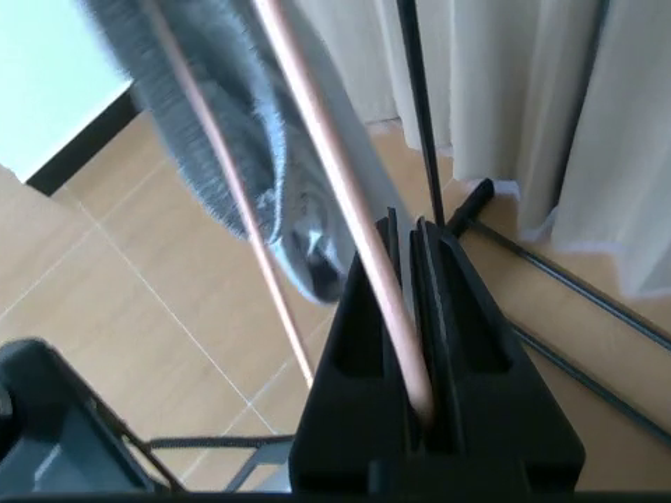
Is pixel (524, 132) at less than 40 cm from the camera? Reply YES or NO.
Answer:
NO.
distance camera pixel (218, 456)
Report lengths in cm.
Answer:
111.3
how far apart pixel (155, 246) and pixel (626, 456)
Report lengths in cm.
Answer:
131.6
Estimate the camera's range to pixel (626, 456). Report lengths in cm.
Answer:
83.1
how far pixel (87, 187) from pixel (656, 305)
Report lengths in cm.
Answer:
169.7
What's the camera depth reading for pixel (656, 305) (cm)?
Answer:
89.7
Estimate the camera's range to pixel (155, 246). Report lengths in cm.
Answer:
142.5
